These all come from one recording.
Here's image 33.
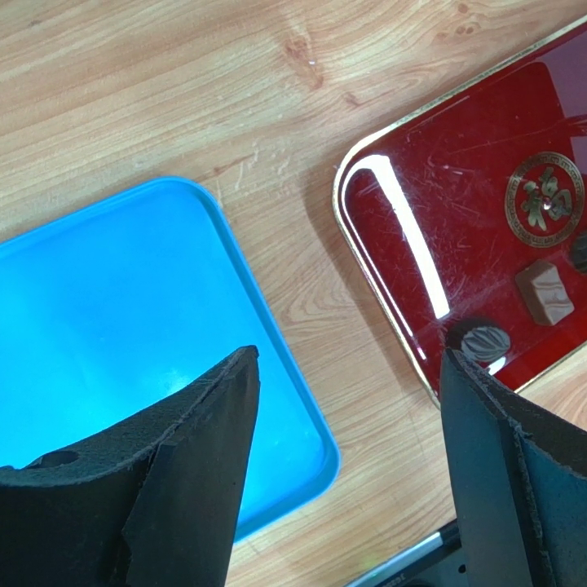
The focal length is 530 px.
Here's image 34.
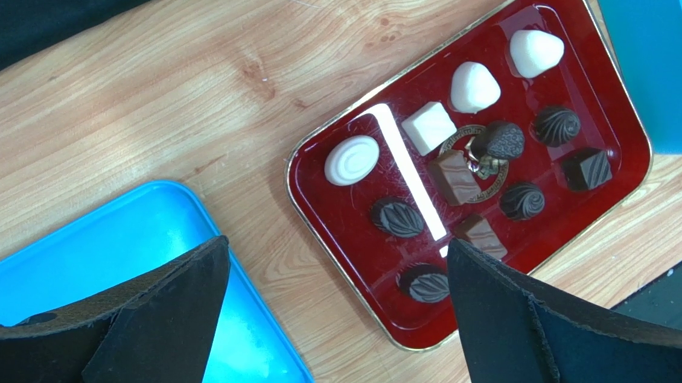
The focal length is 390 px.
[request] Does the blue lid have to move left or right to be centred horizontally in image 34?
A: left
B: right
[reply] A
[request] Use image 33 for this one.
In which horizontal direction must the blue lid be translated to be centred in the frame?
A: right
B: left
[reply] A
